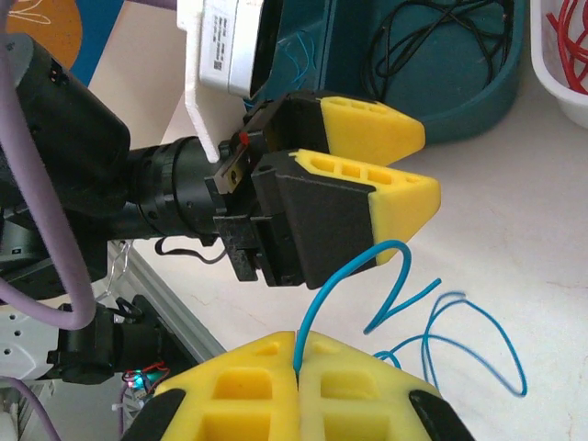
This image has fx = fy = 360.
Prompt: The point at 87,170 or the teal tray at 478,101: which one is nearer the camera?
Response: The point at 87,170.

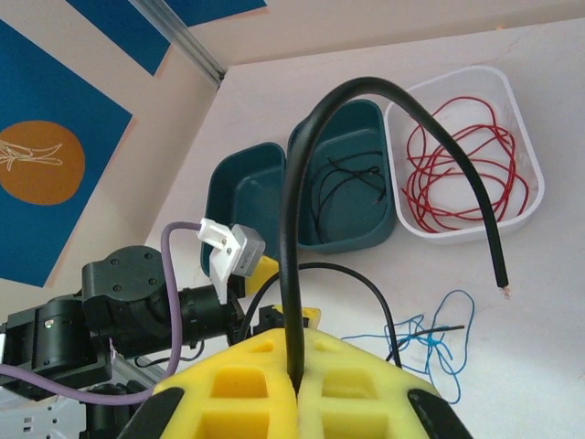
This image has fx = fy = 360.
Prompt: The point at 162,82 or the point at 81,337: which one is nearer the camera?
Response: The point at 81,337.

